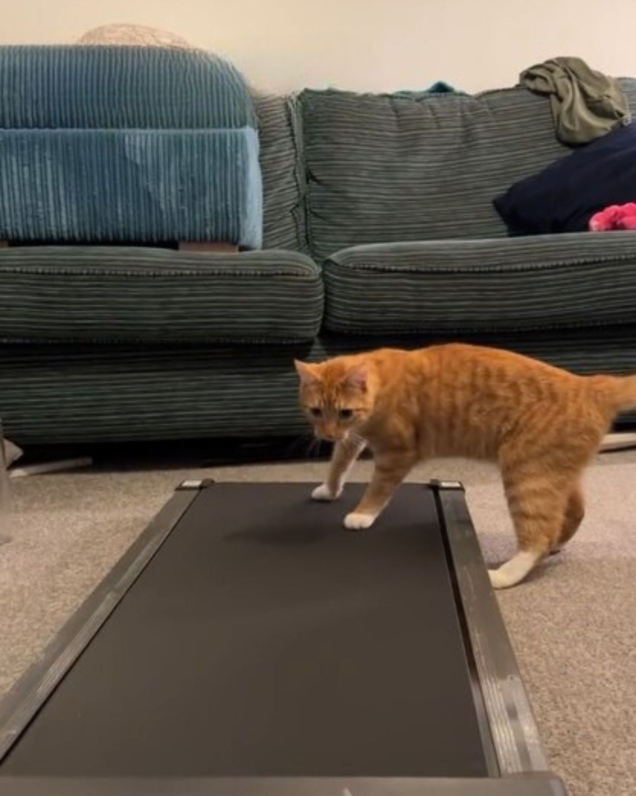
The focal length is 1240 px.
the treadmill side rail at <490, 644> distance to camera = 2088 mm
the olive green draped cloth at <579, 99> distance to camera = 4231 mm
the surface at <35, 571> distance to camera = 2705 mm
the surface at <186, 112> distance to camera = 3837 mm
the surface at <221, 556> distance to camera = 2480 mm
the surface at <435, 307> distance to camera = 3316 mm
